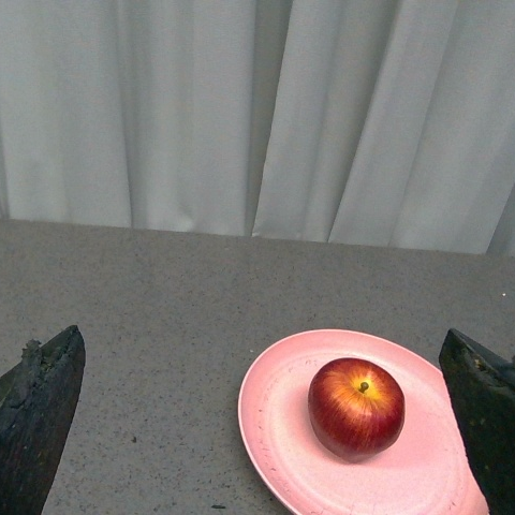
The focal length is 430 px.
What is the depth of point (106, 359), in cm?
46.9
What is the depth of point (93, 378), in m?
0.45
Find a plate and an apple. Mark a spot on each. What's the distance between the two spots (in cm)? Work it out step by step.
Plate: pixel (421, 476), depth ≈ 36.8 cm
Apple: pixel (356, 402), depth ≈ 34.7 cm
Offset in the image plane ≈ 9.6 cm
Depth offset = 36.8 - 34.7 = 2.1 cm
Total distance = √(offset in the image plane² + depth offset²) = √(9.6² + 2.1²) = 9.8 cm
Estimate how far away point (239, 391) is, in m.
0.44
